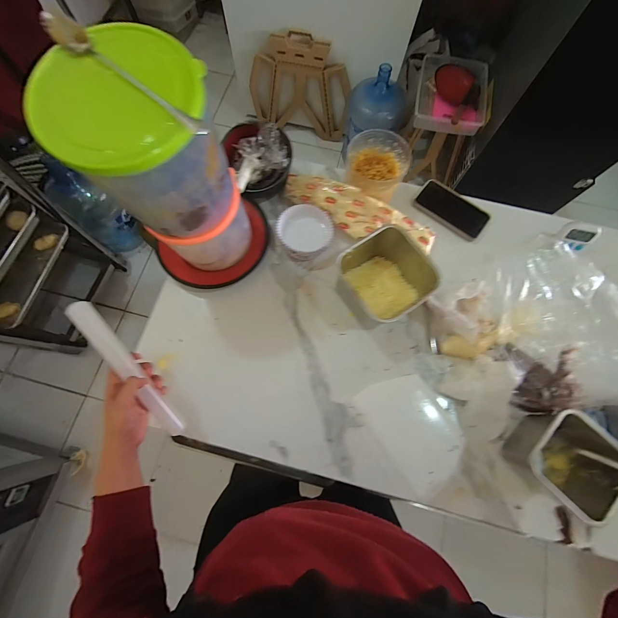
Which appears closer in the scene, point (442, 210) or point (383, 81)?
point (442, 210)

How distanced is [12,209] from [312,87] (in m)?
1.374

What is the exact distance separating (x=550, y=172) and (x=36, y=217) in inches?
81.98

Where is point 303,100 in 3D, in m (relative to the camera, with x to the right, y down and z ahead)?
(-0.027, -1.121, 1.540)

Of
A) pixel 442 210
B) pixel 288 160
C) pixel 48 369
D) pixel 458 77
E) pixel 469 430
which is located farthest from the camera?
pixel 48 369

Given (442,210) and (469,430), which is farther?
(442,210)

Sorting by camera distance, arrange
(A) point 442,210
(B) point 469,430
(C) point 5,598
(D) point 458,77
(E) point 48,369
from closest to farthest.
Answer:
(B) point 469,430
(A) point 442,210
(C) point 5,598
(D) point 458,77
(E) point 48,369

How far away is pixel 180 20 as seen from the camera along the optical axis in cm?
182.3

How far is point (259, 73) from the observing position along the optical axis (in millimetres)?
1443

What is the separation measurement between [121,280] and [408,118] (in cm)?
163.1

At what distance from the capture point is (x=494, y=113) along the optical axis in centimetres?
123.8

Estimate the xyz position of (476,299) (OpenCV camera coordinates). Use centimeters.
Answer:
(30.9, -1.7, 52.8)

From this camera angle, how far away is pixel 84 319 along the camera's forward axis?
1.199 ft

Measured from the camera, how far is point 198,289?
55.1 cm

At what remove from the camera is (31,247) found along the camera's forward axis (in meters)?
0.993

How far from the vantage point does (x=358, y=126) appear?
136.5 cm

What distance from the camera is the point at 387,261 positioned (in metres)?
0.548

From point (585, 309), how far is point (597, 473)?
0.248 m

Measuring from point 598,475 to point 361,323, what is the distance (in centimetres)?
40.7

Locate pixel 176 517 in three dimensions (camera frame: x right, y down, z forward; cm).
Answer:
(-54.1, 85.2, 117.1)

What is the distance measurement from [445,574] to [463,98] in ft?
5.416

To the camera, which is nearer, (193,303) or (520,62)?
(193,303)

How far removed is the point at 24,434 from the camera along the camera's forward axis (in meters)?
1.305
